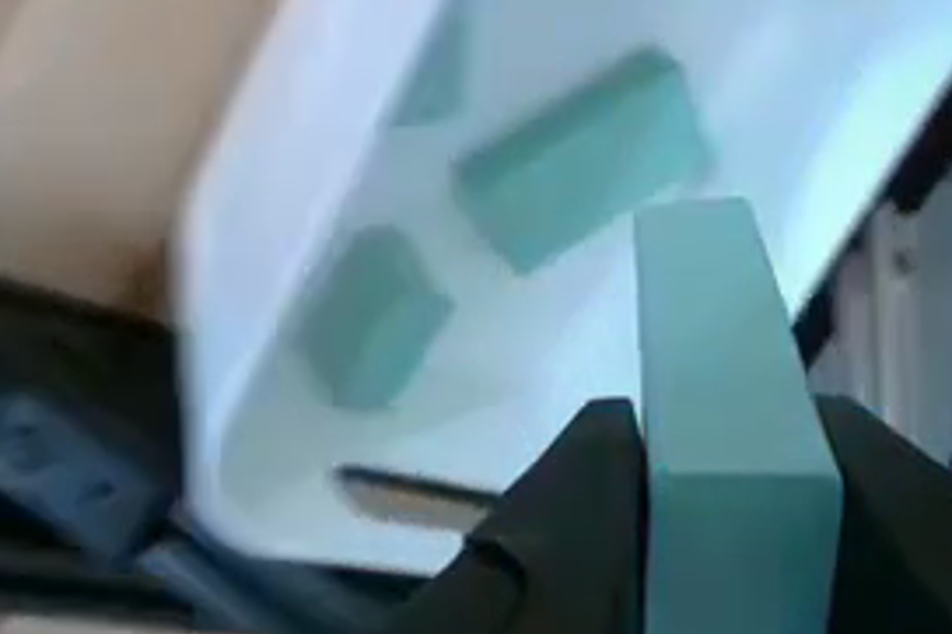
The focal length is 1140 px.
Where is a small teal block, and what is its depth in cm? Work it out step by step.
Pixel: (740, 478)
Edge pixels: (650, 480), (843, 479)
Apparent span = √((843 − 650)² + (480 − 479)²) = 193 px
True span ≈ 1.5 cm
Depth = focal length × true span ÷ apparent span = 1140 × 1.5 ÷ 193 = 8.9 cm
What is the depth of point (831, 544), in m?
0.08
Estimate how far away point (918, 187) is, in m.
0.36
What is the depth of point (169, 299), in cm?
26.4
